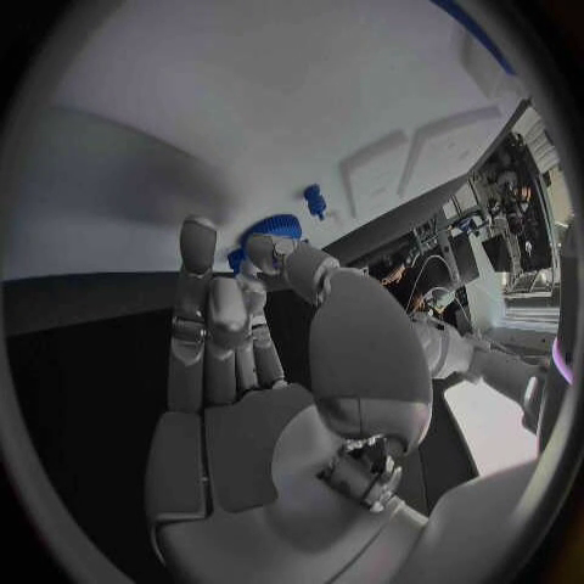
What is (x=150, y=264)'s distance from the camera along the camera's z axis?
0.361 ft

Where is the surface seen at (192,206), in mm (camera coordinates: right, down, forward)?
(-57, -41, 84)

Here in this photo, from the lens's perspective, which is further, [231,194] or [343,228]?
[343,228]

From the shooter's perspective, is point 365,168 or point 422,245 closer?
point 365,168

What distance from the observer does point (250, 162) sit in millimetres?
74

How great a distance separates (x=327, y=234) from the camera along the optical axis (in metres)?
0.224

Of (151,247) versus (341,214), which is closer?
(151,247)

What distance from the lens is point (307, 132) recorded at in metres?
0.066

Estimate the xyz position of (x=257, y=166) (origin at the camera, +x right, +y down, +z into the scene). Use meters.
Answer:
(-0.016, -0.054, 0.078)

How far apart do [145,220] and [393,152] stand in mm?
165

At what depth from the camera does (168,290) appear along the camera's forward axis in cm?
18.2

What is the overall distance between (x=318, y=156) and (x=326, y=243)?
0.186m

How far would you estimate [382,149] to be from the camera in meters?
0.084

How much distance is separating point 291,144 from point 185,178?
0.055m

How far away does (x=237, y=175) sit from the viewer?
0.079 m

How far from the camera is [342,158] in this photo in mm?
93

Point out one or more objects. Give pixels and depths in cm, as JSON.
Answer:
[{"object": "gear", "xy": [274, 229], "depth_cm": 12.8}]

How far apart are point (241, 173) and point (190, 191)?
2.9cm
